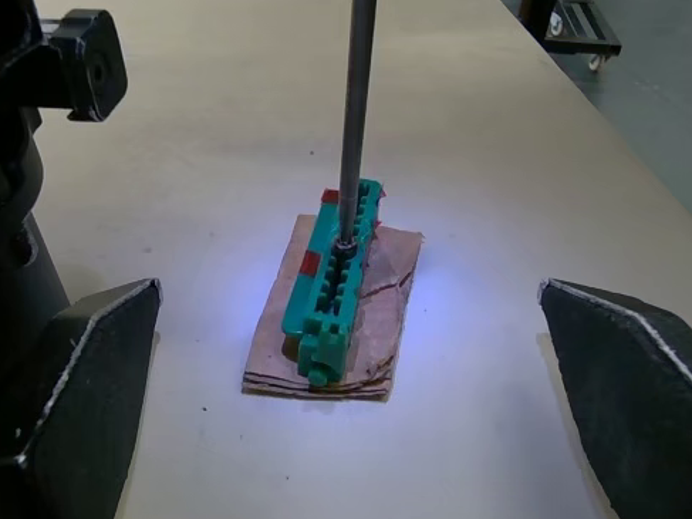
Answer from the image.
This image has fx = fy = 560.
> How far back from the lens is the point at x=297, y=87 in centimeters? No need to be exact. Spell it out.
nineteen centimetres
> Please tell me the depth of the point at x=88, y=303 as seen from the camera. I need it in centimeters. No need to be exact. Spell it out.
eight centimetres
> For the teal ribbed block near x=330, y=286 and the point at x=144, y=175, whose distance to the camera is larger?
the point at x=144, y=175
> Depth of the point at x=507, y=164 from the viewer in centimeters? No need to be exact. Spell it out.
sixteen centimetres
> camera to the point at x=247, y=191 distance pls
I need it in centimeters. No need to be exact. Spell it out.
fourteen centimetres
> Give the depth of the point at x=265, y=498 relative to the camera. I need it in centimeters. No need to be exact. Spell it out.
nine centimetres
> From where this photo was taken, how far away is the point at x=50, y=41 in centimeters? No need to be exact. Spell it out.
seven centimetres
